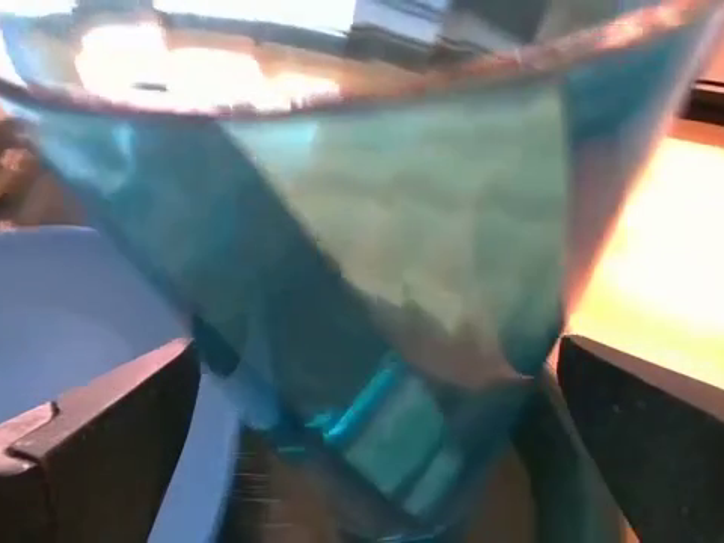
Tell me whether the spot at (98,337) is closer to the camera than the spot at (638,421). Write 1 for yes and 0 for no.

0

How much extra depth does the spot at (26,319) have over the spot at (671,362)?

3.8 cm.

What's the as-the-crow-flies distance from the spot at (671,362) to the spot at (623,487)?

13.1 cm.

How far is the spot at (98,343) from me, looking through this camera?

21.9 cm.

